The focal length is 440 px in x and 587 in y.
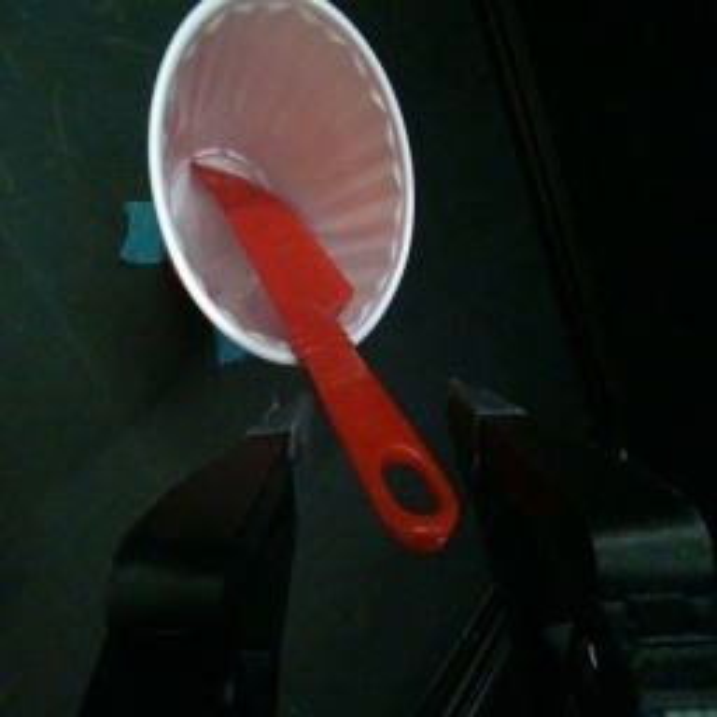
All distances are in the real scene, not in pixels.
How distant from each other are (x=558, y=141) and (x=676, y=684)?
38.6cm

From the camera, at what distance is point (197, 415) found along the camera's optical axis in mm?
243

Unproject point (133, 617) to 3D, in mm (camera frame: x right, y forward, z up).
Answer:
(-36, 70, -31)

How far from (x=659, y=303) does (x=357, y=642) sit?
0.333 meters

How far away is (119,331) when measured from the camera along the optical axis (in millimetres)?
222

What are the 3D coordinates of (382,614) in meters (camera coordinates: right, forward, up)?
(0.015, 0.307, -0.136)

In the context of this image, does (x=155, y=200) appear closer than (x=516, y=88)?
Yes

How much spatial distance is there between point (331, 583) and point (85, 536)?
0.474ft

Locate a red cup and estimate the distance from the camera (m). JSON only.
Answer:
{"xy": [284, 177], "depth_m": 0.237}

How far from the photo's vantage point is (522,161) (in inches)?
15.23

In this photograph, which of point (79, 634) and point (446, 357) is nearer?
point (79, 634)

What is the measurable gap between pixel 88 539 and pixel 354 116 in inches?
7.75

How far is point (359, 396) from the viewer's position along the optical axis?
138 millimetres

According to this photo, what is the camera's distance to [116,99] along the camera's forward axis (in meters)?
0.222

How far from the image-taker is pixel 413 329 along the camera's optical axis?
1.060 feet

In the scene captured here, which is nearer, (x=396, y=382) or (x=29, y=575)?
(x=29, y=575)

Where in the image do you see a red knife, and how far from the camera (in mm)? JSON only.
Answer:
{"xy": [317, 334], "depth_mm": 156}

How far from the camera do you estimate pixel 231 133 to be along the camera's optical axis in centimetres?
22.3

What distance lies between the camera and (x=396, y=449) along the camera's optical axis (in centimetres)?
12.7
